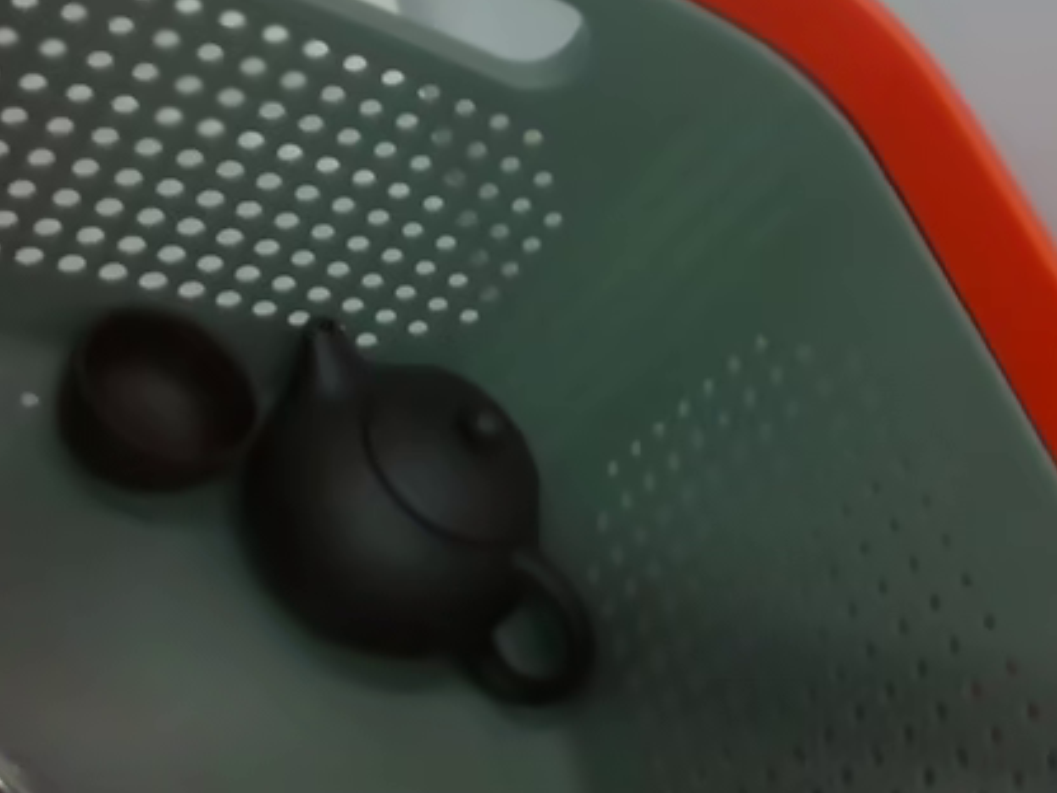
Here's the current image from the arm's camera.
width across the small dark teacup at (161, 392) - 0.046 m
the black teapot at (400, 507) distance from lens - 0.363 m
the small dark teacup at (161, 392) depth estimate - 0.381 m
